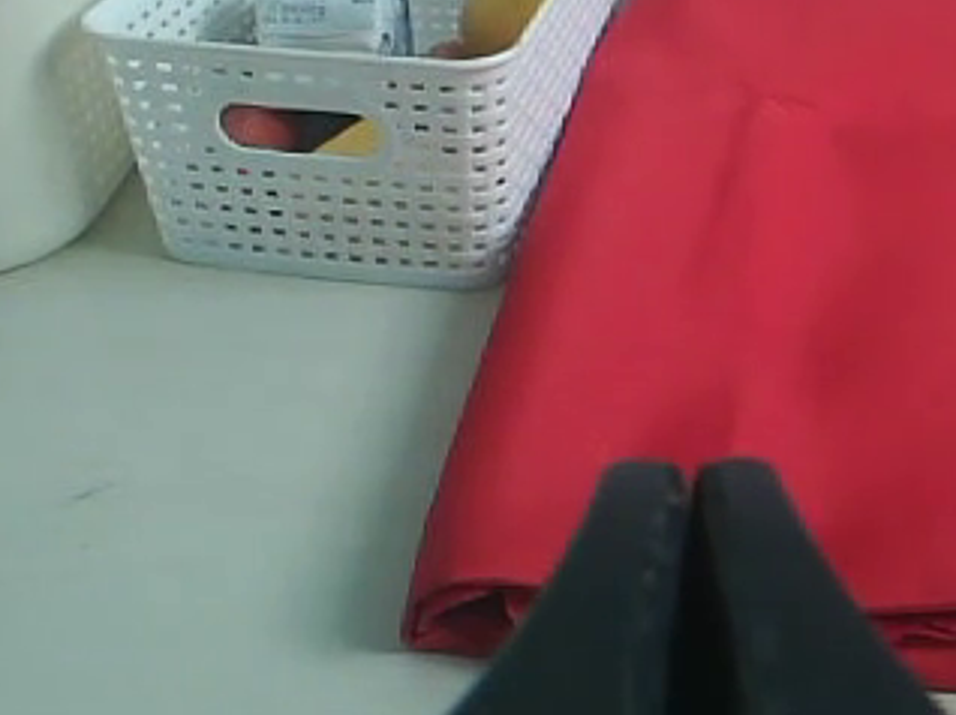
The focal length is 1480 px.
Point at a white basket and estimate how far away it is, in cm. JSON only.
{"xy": [422, 214], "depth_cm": 48.8}
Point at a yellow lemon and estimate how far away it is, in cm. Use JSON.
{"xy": [494, 13], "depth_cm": 59.7}
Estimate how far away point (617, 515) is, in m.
0.104
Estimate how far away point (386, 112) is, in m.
0.468
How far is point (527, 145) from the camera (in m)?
0.508
